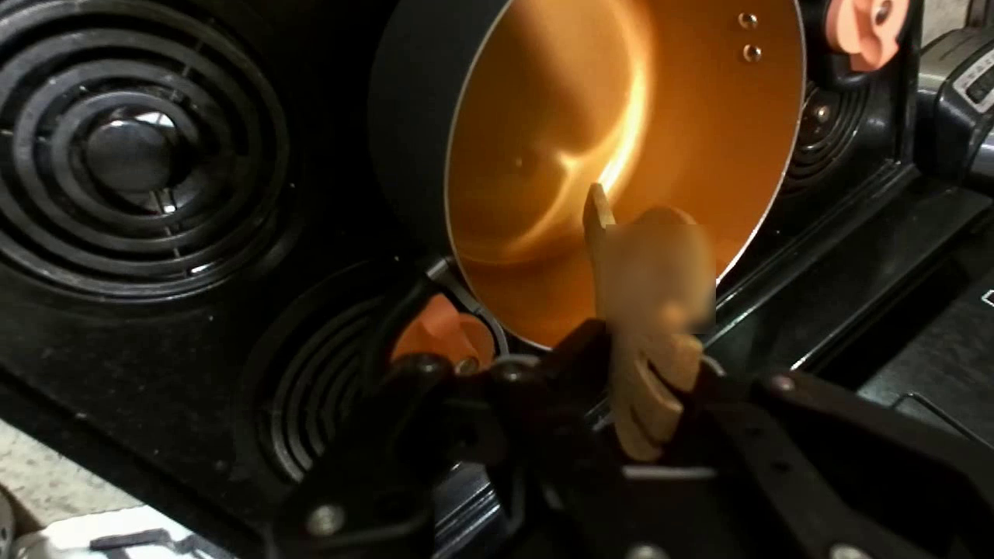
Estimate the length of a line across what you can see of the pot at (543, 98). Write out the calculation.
Real span: about 24.0 cm
Edge pixels: (377, 173), (783, 173)
Apparent span = 783 - 377 = 406 px
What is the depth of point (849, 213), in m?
0.623
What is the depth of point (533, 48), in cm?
37.4
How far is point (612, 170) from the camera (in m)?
0.440
